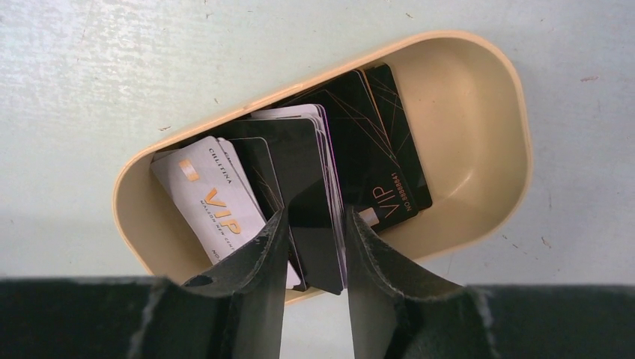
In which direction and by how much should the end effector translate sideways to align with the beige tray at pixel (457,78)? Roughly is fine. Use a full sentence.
The lateral shift required before the jaws line up with the beige tray is 0.07 m to the right.
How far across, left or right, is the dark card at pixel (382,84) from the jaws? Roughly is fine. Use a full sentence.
Measured left/right from the fingertips, the dark card at pixel (382,84) sits 0.03 m to the right.
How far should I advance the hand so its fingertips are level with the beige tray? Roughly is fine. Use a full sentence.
Looking down the gripper's axis, the fingertips are behind the beige tray by 0.06 m.
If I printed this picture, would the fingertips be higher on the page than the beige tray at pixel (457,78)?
No.
